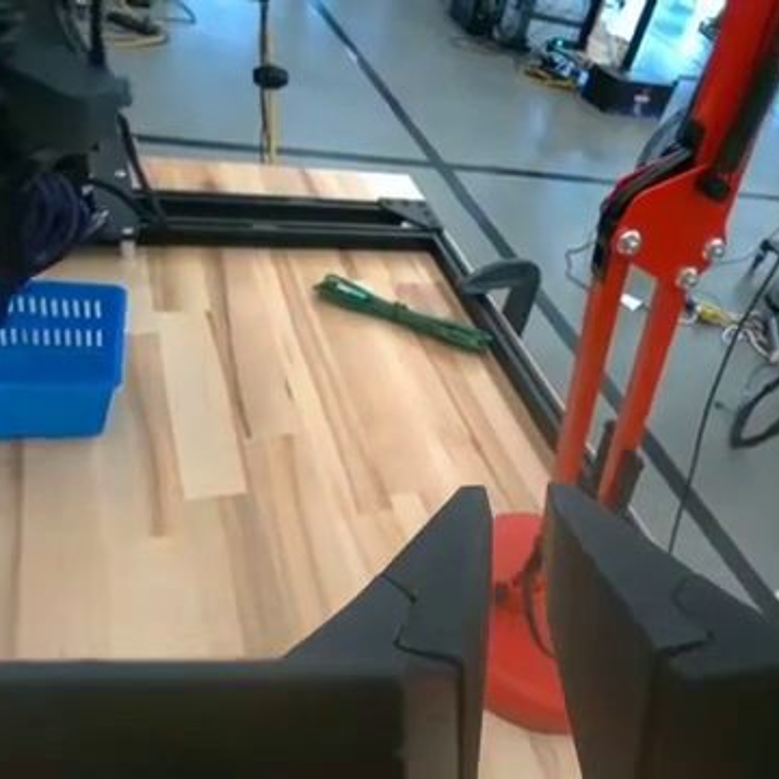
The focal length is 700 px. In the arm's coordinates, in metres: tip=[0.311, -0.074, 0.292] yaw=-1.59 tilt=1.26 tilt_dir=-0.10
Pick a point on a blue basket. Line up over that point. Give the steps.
Blue basket: at (31, 388)
Where the gripper would land: below the image
Gap right in the image ≈ -0.211 m
Gap up in the image ≈ 0.251 m
Image right, in the arm's axes = (cos(yaw), sin(yaw)) = (cos(-1.59), sin(-1.59)) = (-0.019, -1.000)
Image up, in the arm's axes = (-sin(yaw), cos(yaw)) = (1.000, -0.019)
Move = gap right × image right + gap up × image up = -0.211 × (-0.019, -1.000) + 0.251 × (1.000, -0.019) = (0.255, 0.206) m
Target = tip + move = (0.311, -0.074) + (0.255, 0.206) = (0.566, 0.132) m
Distance to move = √(0.255² + 0.206²) = 0.328 m
Lined up already (within 0.02 m)? 0.328 ≥ 0.02, so no
